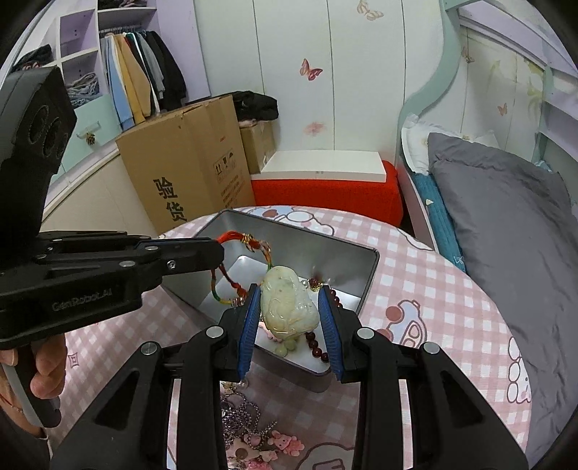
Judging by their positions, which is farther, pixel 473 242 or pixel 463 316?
pixel 473 242

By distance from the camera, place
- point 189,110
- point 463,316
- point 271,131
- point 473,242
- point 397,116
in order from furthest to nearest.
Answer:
point 271,131 > point 397,116 > point 189,110 > point 473,242 > point 463,316

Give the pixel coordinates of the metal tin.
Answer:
(368, 275)

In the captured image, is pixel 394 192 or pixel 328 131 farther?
pixel 328 131

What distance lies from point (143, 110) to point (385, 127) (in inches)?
50.14

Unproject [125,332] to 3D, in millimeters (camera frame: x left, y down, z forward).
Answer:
(177, 105, 178)

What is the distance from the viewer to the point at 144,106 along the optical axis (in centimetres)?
77.8

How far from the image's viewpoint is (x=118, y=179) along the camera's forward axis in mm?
740

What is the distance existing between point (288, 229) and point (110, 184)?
0.94 meters

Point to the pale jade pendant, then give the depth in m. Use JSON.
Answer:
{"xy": [289, 304], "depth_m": 0.114}

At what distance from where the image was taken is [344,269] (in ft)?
0.56

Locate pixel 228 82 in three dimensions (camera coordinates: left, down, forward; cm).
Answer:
(35.2, -89.6, 105.6)

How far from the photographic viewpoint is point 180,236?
0.941 feet

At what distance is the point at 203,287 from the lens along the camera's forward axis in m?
0.20

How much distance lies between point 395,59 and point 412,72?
11.4 centimetres

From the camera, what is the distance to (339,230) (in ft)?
0.83

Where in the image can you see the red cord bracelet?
(235, 286)

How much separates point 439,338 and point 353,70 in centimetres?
122.4

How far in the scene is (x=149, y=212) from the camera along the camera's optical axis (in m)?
0.92

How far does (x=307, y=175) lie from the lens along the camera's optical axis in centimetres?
106.3
